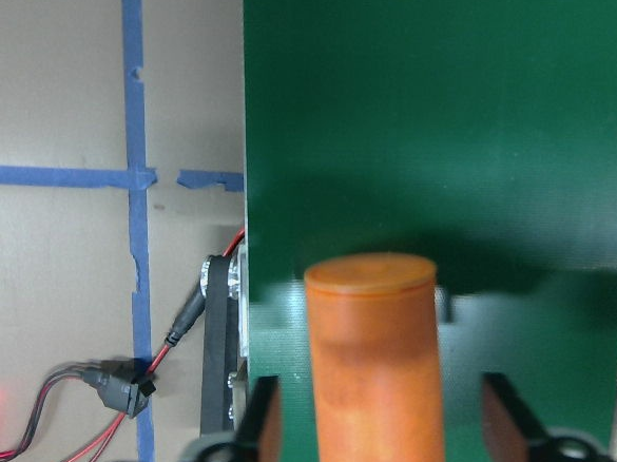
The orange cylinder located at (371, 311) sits 32 mm from the gripper's fingertips.
